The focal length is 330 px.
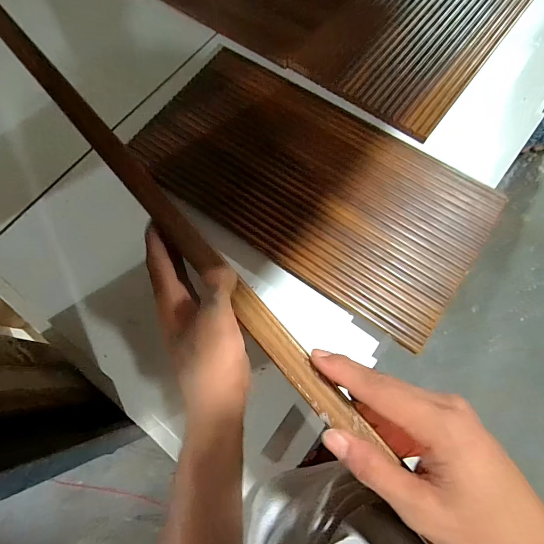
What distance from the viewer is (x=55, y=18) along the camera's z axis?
90.4 cm

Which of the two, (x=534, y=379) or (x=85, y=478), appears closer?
(x=85, y=478)

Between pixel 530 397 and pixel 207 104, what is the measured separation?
1.723m

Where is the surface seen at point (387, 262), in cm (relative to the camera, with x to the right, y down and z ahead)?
(23.0, -1.8, 64.7)

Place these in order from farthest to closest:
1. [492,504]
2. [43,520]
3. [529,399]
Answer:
[529,399]
[43,520]
[492,504]

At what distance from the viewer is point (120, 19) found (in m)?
0.945

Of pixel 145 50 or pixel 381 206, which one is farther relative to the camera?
pixel 145 50

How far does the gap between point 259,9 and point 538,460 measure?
195.0 cm

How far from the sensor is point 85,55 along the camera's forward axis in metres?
0.900

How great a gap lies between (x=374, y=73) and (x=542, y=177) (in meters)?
1.443

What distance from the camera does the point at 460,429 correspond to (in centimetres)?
18.2

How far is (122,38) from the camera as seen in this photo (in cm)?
93.3

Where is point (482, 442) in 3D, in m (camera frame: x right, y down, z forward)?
(0.117, 0.095, 0.182)

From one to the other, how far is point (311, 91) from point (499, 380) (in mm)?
1446

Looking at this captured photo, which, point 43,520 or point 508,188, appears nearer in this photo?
point 43,520

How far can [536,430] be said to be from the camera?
1.394 meters

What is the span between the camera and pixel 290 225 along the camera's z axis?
2.228 ft

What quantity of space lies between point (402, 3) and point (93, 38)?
85.9 cm

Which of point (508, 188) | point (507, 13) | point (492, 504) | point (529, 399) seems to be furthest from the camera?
point (508, 188)

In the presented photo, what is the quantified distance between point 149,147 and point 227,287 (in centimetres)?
63.9

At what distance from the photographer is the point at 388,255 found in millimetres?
652

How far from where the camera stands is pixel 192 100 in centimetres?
78.5

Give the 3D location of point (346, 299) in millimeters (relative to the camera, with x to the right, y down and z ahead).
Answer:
(143, 53, 629)
